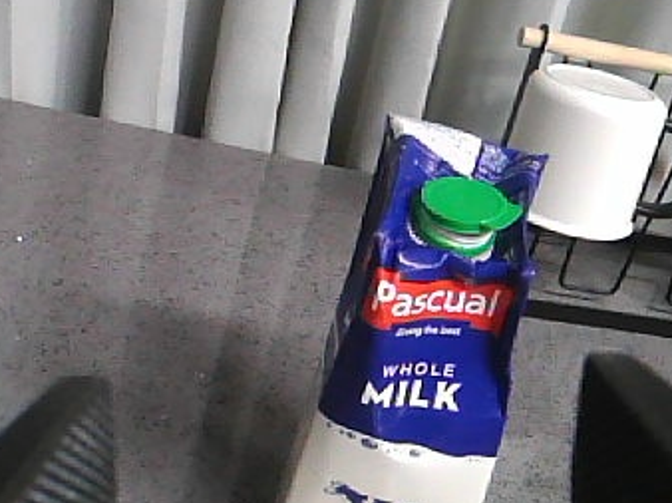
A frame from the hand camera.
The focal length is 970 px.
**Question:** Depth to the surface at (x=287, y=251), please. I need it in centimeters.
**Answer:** 66.3 centimeters.

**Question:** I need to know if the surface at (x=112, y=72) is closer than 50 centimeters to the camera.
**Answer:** No.

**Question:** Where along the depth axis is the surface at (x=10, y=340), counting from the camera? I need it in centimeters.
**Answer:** 52.6 centimeters.

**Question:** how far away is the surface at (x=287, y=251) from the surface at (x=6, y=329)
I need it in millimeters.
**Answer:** 197 millimeters.

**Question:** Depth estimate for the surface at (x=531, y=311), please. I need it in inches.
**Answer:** 26.0 inches.

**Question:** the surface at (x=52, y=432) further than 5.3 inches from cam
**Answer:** No.

